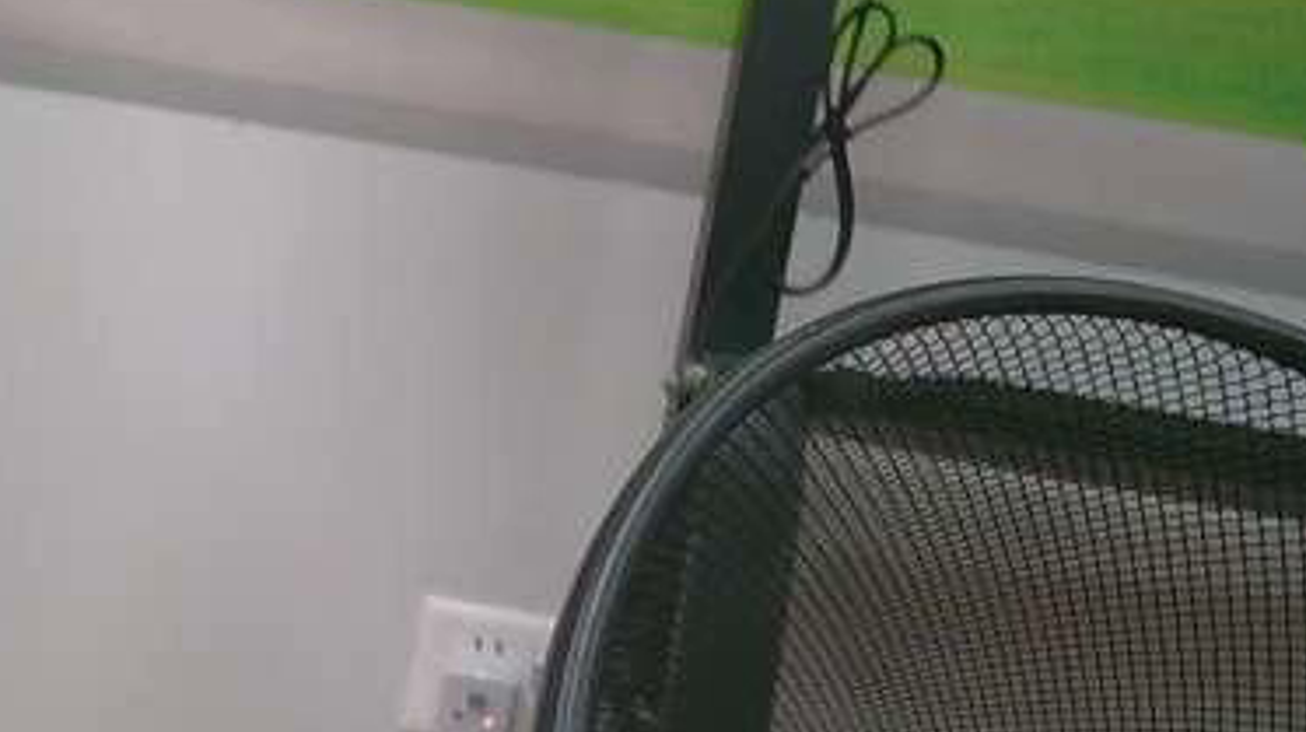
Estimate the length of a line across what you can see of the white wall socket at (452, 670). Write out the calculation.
Real size ≈ 6.4 cm
Edge pixels: (411, 663), (518, 682)
Apparent size = √((518 − 411)² + (682 − 663)²) = 109 px
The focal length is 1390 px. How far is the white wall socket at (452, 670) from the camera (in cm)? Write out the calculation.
Distance = focal length × real size / apparent size = 1390 × 6.4 / 109 = 81.6 cm
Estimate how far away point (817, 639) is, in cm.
80.4
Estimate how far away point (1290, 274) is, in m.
0.780
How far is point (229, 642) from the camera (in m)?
0.820
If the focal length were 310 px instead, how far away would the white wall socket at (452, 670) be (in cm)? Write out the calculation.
Distance = focal length × real size / apparent size = 310 × 6.4 / 109 = 18.2 cm
